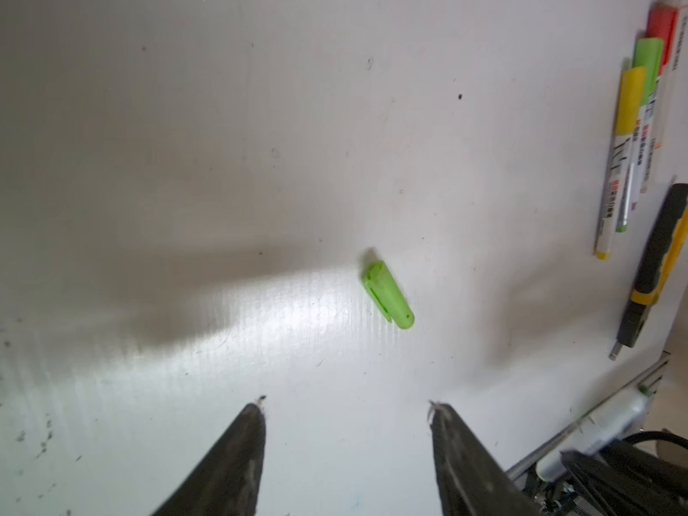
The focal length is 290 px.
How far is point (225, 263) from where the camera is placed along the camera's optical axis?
115mm

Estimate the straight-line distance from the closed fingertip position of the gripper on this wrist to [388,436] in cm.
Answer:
11.6

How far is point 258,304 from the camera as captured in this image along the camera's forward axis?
125mm

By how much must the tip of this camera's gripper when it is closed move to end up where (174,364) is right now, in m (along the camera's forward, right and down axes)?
(0.022, -0.069, -0.011)

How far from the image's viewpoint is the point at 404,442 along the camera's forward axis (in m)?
0.199

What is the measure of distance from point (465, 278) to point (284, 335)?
11.7cm

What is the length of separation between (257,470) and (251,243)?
0.073m

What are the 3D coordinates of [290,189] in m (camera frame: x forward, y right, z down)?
(0.118, -0.022, -0.026)

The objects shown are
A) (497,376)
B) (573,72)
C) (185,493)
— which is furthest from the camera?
(497,376)

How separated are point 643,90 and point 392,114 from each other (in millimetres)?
215

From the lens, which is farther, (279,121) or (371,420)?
(371,420)

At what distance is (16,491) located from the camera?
0.339 feet

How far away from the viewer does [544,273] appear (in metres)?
0.225

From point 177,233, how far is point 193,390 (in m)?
0.063

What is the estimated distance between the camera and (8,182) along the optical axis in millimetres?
82

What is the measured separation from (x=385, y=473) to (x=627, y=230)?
311mm

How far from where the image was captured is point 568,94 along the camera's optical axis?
18.1 cm

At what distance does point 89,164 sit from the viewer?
0.291ft

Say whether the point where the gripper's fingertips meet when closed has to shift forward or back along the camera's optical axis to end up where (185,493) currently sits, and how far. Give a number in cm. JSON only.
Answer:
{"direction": "back", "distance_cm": 3.3}

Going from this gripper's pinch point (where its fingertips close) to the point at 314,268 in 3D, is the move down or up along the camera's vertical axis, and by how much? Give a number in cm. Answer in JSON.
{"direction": "up", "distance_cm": 4.6}

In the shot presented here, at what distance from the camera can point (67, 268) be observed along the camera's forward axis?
0.306 ft

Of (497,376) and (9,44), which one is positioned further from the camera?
(497,376)

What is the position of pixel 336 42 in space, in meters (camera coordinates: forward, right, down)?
(0.111, -0.003, -0.078)

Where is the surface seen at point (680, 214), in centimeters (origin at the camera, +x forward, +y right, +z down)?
(29.3, 35.3, -4.3)

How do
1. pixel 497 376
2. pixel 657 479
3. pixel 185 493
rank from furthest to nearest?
pixel 497 376 → pixel 657 479 → pixel 185 493

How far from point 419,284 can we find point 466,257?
3.7 cm

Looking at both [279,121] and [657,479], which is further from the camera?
[657,479]
